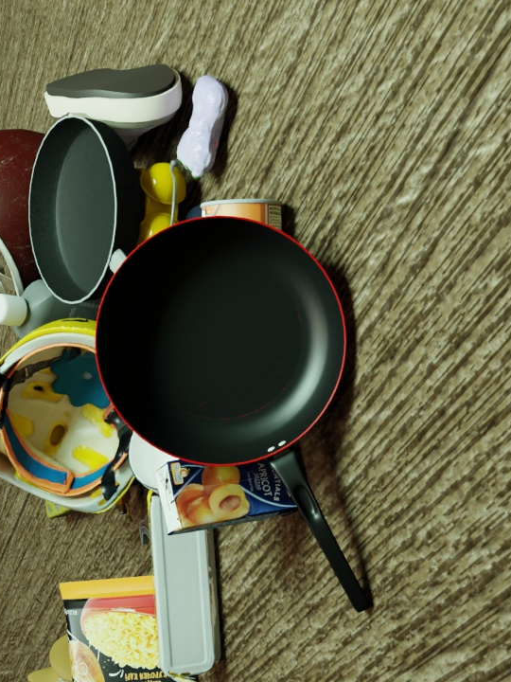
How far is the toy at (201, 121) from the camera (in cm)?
89.9
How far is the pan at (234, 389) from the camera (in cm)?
74.0
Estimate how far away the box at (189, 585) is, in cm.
95.3
